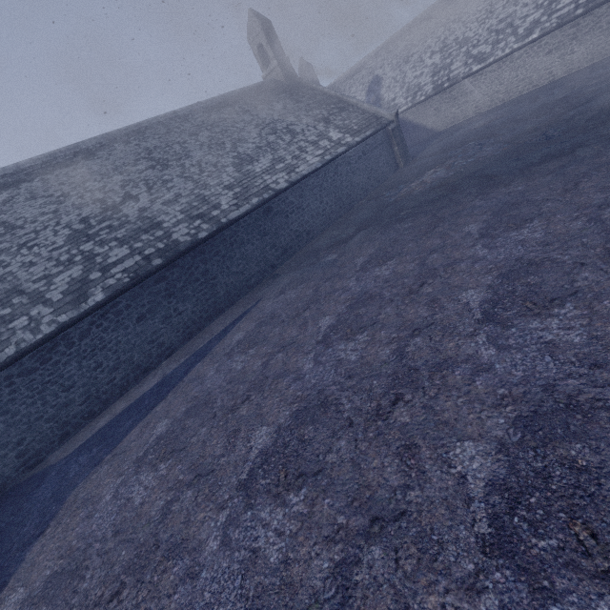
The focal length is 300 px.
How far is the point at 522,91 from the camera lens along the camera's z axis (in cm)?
2173

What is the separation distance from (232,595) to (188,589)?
705 mm

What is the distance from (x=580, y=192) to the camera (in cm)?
707

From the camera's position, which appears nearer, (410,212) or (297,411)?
(297,411)

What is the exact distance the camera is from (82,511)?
6031mm

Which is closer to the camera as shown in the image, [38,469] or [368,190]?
[38,469]

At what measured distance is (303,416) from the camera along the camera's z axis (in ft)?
17.4

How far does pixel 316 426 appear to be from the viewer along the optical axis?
495 centimetres

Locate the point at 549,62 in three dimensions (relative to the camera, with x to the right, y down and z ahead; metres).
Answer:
(16.13, -16.01, 20.12)

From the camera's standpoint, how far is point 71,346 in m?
9.31

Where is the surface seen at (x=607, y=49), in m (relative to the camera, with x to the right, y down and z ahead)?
(18.22, -15.40, 18.36)

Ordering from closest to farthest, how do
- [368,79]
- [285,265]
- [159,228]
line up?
[159,228]
[285,265]
[368,79]

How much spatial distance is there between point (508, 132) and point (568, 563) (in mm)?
18042

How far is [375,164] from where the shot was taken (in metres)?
19.0

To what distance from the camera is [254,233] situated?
13.4m

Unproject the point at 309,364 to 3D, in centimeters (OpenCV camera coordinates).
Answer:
(9, 127, 651)

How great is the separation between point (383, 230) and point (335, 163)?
7234mm

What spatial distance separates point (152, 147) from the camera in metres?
15.2

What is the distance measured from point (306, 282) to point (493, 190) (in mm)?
6670

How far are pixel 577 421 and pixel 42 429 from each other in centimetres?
1217

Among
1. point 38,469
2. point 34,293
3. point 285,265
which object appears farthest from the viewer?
point 285,265

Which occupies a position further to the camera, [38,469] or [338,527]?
[38,469]

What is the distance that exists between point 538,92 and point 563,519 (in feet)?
85.9
